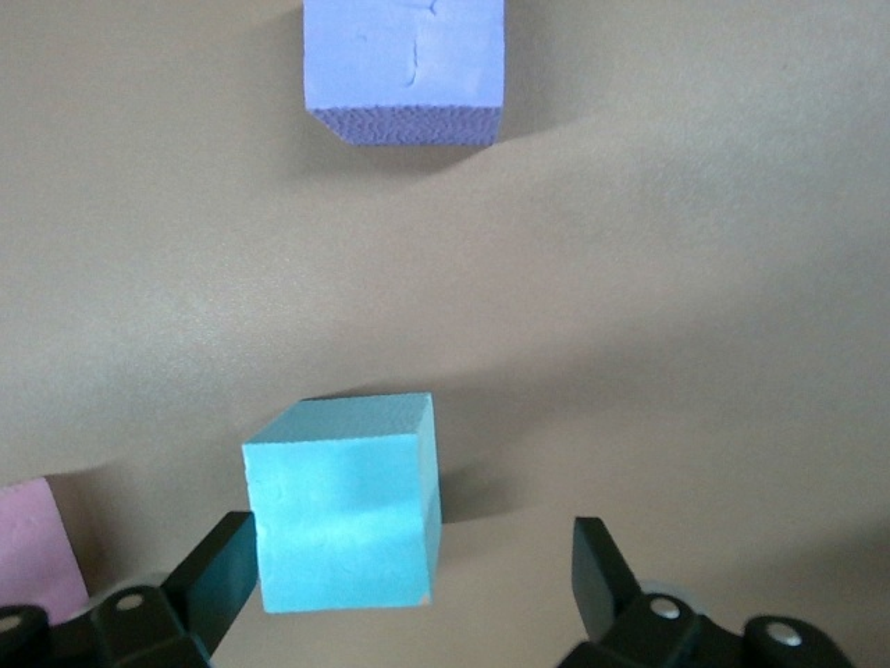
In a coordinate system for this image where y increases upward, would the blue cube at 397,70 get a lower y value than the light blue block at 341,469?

no

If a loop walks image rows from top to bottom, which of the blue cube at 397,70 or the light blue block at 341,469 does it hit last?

the light blue block

